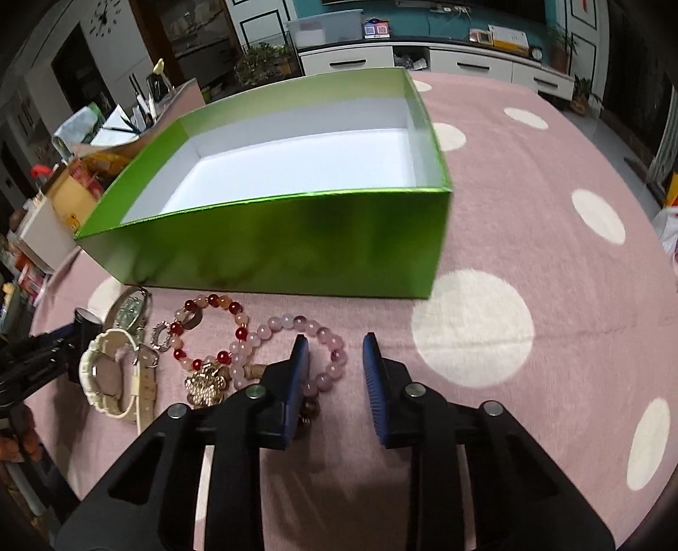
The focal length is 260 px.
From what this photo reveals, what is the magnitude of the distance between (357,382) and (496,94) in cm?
47.1

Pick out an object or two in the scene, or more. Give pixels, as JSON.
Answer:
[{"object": "long white cabinet", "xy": [458, 64]}]

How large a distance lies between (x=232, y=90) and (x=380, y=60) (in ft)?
6.848

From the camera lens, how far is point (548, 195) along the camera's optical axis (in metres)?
0.161

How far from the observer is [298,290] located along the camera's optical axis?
0.146m

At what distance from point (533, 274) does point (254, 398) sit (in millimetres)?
164

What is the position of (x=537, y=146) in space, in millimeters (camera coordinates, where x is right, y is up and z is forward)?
(231, 147, 202)

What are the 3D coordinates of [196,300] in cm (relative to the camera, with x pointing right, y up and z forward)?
(-9.4, -1.7, 15.9)

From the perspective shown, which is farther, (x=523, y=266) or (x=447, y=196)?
(x=523, y=266)

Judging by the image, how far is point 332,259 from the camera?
11.6cm

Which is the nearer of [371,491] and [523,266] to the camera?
[371,491]

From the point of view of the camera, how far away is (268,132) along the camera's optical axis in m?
0.260

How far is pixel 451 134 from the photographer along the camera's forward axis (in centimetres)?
22.7

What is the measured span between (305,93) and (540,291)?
265mm

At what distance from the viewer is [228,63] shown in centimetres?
246.6

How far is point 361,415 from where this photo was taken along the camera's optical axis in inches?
4.33

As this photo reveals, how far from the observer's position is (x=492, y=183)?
0.177 meters

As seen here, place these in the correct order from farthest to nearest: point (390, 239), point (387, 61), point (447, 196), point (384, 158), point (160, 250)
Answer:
1. point (387, 61)
2. point (384, 158)
3. point (160, 250)
4. point (390, 239)
5. point (447, 196)
